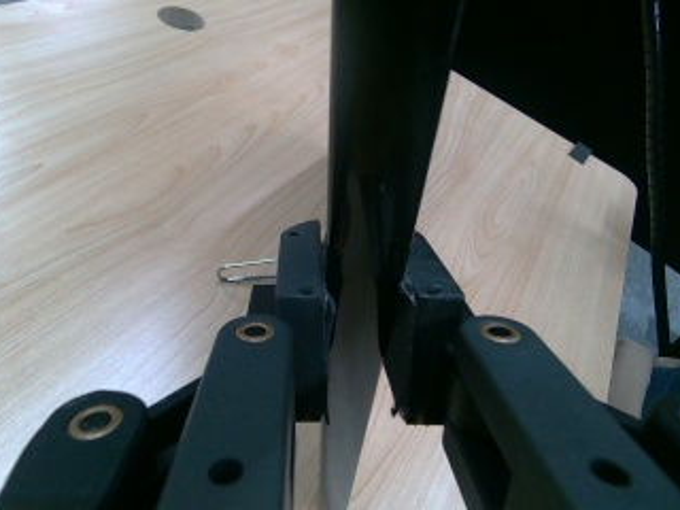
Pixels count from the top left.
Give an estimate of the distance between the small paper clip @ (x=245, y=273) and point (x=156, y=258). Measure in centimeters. I'd say 5.8 cm.
